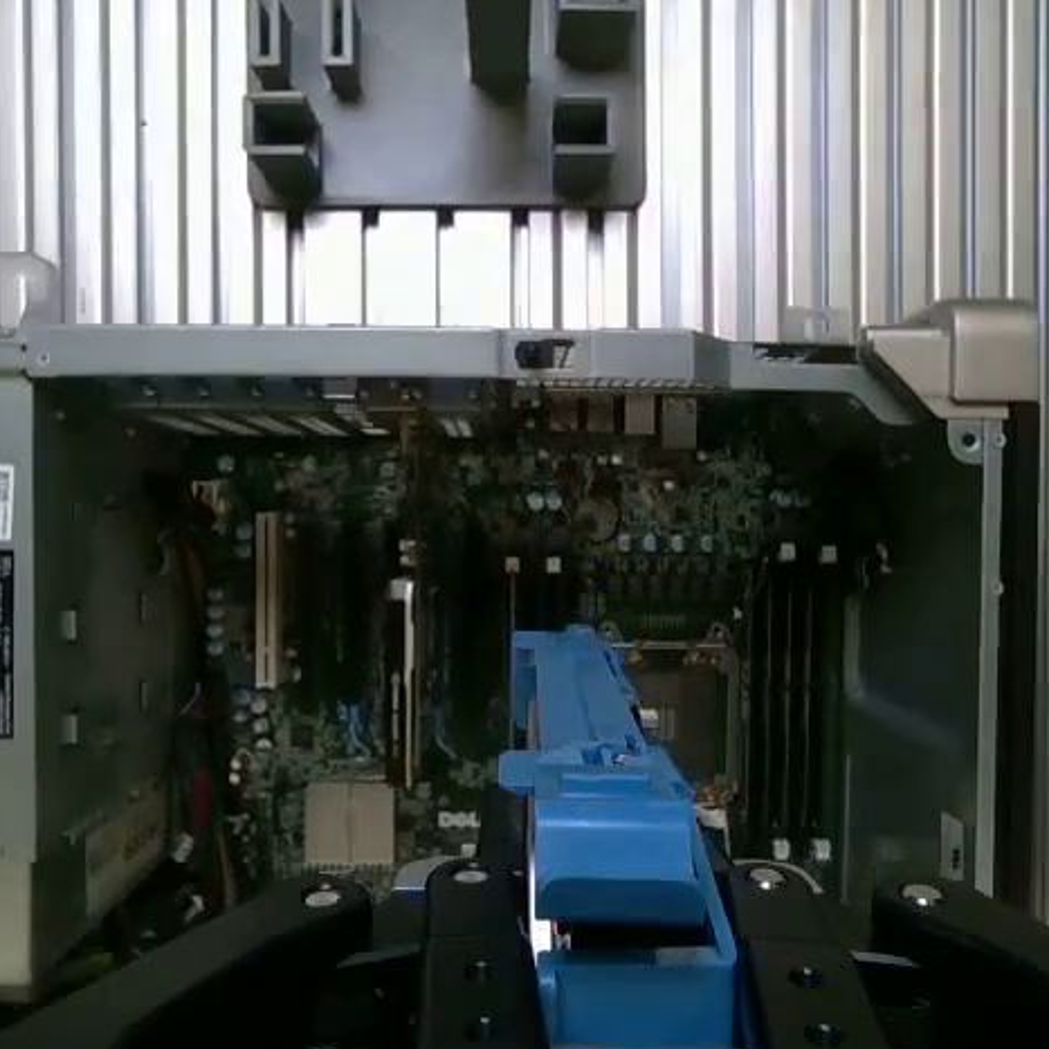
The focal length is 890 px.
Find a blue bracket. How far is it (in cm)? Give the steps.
Position in the image: (618, 852)
Edge pixels: (533, 858), (696, 826)
Size in the image = √((696 - 533)² + (858 - 826)²) = 166 px
Real size ≈ 2.1 cm
Depth = focal length × real size / size in the image = 890 × 2.1 / 166 = 11.3 cm
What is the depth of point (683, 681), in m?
0.452
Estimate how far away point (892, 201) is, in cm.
47.2
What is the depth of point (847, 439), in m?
0.404
